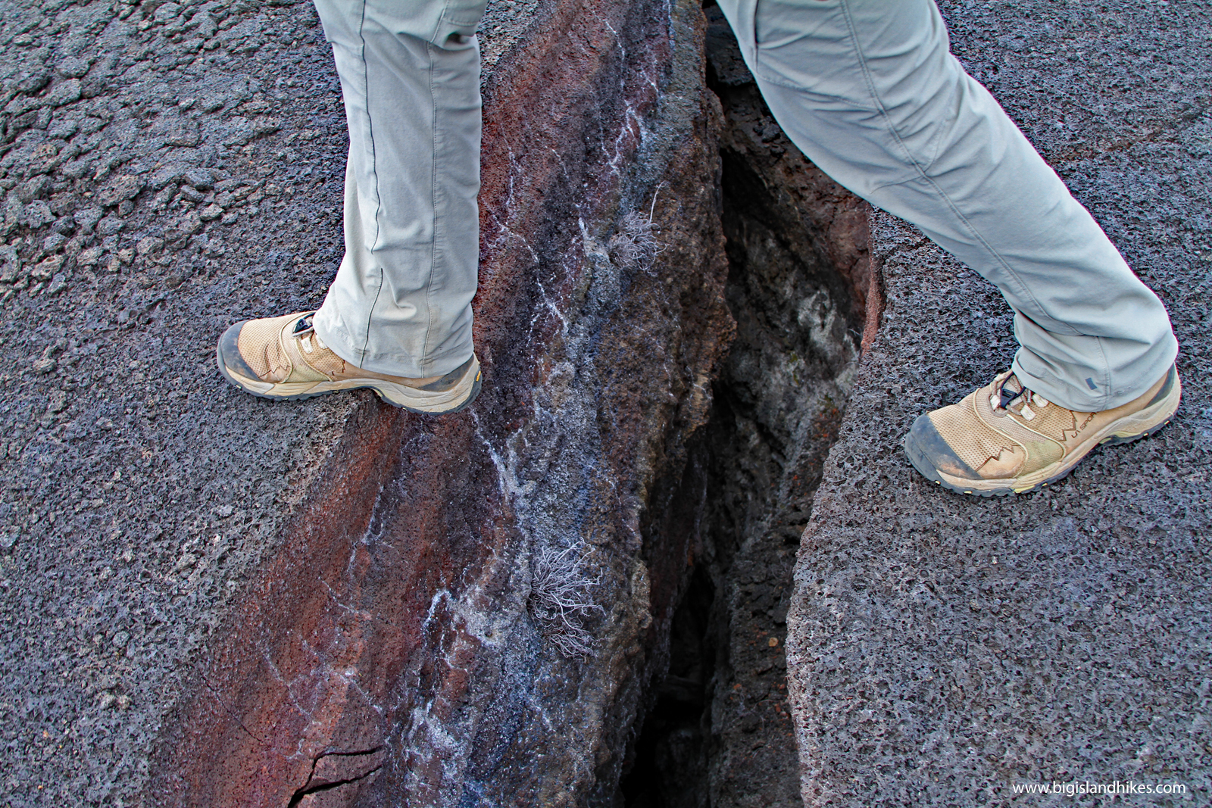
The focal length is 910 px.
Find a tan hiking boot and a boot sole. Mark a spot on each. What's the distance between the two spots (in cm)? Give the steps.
Tan hiking boot: at (1024, 435), depth ~ 95.9 cm
Boot sole: at (1060, 468), depth ~ 97.1 cm
Difference across the image ~ 5.5 cm
Depth difference = 97.1 - 95.9 = 1.2 cm
Total distance = sqrt(difference across the image**2 + depth difference**2) = sqrt(5.5**2 + 1.2**2) = 5.6 cm
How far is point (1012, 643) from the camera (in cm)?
92.4
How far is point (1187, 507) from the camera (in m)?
0.961
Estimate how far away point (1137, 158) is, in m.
1.225
